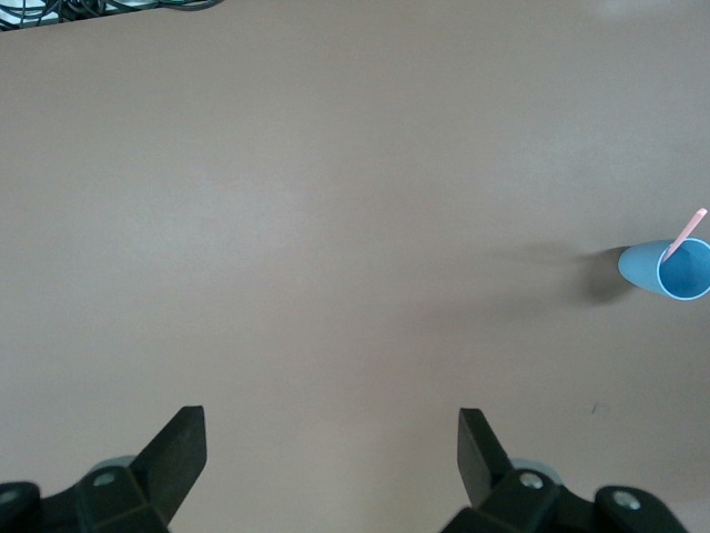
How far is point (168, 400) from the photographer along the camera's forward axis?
657 millimetres

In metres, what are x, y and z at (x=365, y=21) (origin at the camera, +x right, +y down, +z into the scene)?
(0.010, -0.355, 0.608)

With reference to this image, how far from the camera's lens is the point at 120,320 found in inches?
25.45

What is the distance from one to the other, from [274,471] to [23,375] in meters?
0.41

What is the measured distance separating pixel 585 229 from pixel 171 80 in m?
0.64

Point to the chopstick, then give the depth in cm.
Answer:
(690,227), 49.7 cm

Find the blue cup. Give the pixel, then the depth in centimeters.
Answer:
(677, 270), 59.6 centimeters

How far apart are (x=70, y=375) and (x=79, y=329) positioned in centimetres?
7.5

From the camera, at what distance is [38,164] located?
24.67 inches

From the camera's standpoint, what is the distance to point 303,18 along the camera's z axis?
608mm

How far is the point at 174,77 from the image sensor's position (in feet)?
2.02

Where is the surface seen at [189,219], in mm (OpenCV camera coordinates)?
(-250, -77, 633)

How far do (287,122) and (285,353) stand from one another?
340 millimetres

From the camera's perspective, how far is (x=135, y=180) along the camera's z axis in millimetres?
628

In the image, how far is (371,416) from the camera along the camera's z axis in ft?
2.16

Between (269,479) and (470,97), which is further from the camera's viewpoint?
(269,479)

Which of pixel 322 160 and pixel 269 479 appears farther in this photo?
pixel 269 479

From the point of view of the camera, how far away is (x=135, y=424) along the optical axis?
0.66 m
